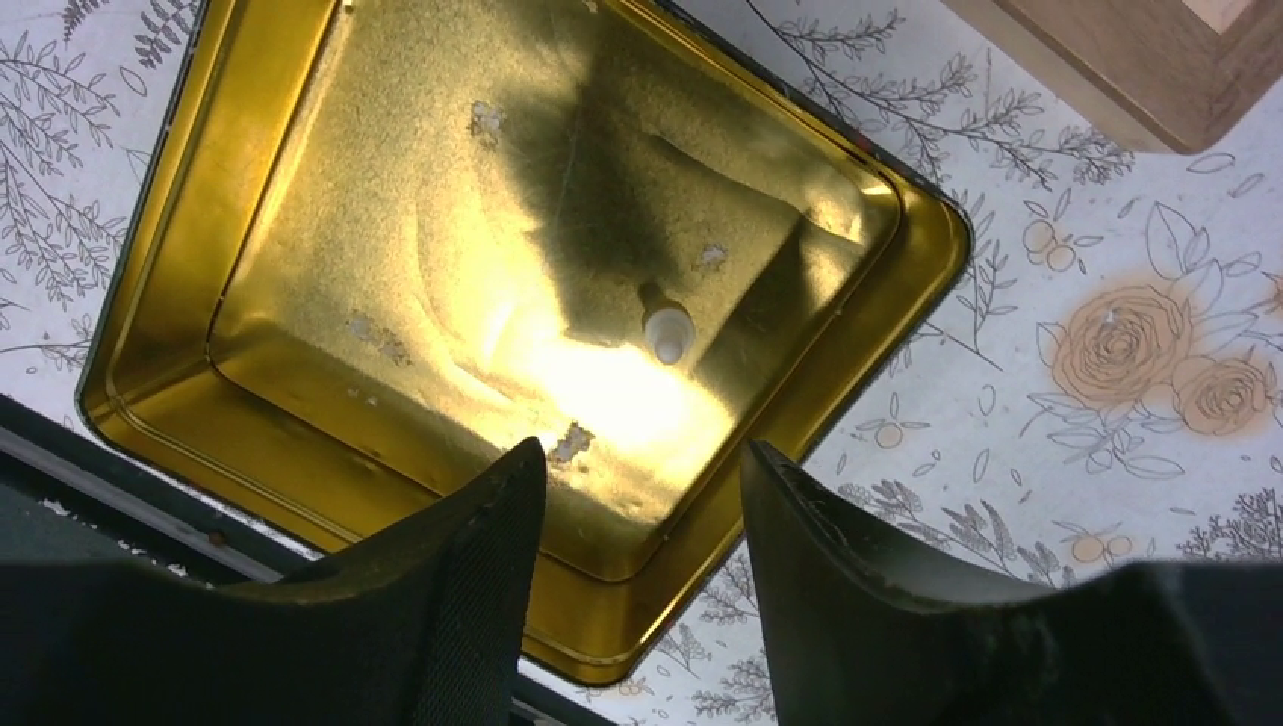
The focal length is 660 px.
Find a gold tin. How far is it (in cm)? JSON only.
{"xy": [474, 177], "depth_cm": 19.5}
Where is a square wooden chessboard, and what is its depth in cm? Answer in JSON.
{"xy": [1161, 67], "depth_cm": 15.9}
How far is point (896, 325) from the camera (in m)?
0.161
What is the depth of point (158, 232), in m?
0.162
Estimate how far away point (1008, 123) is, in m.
0.187
